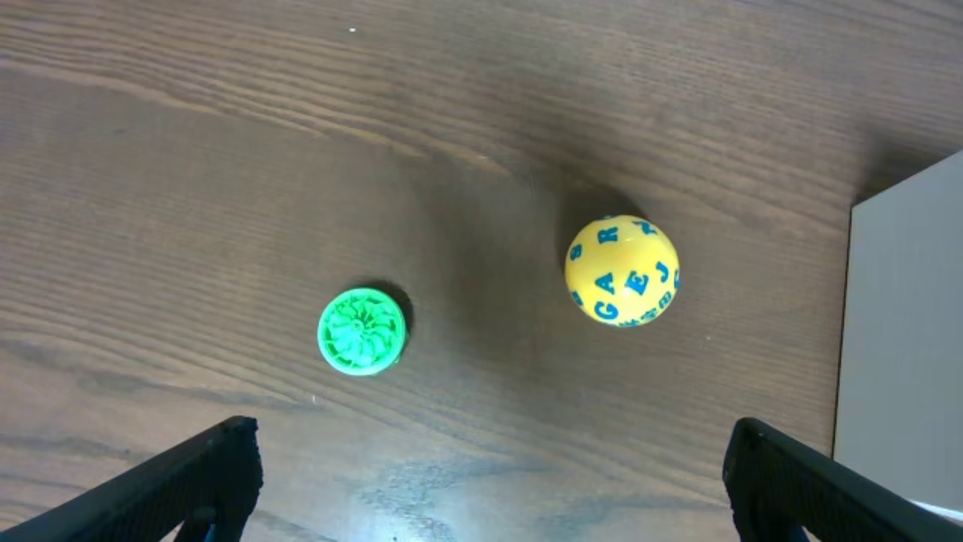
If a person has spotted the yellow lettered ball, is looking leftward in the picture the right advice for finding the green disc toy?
Yes.

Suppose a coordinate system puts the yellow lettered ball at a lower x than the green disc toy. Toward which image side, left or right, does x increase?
Left.

